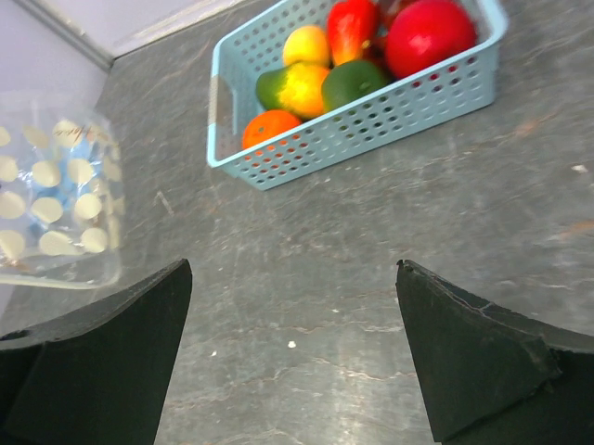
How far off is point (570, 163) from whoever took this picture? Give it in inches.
11.4
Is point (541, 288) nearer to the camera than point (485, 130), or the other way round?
point (541, 288)
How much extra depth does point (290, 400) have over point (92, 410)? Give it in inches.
10.0
